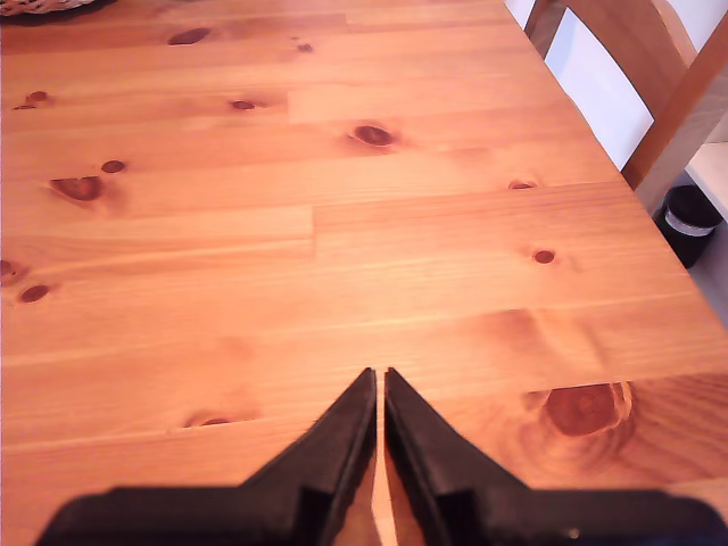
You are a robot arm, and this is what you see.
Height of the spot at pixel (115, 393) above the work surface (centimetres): 0.0
